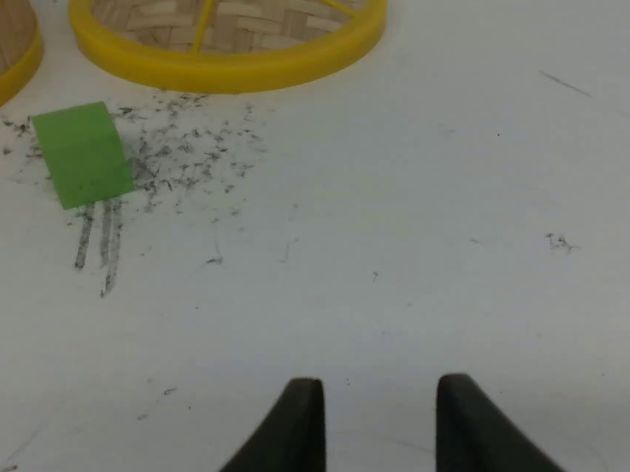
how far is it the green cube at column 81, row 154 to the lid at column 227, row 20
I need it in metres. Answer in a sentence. The segment joining the green cube at column 81, row 154 and the lid at column 227, row 20 has a length of 0.153 m.
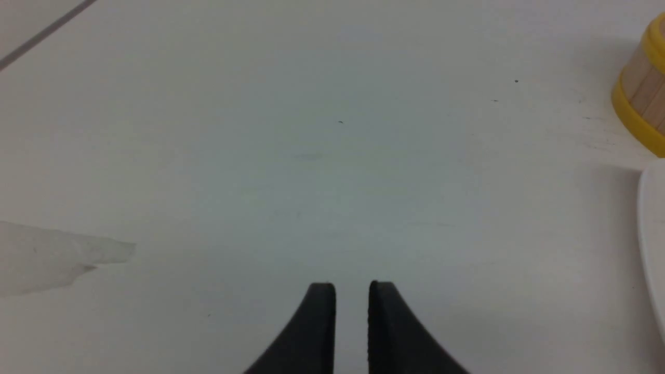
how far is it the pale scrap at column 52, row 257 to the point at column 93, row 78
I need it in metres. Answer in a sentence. The segment joining the pale scrap at column 52, row 257 and the point at column 93, row 78 has a length of 0.188 m.
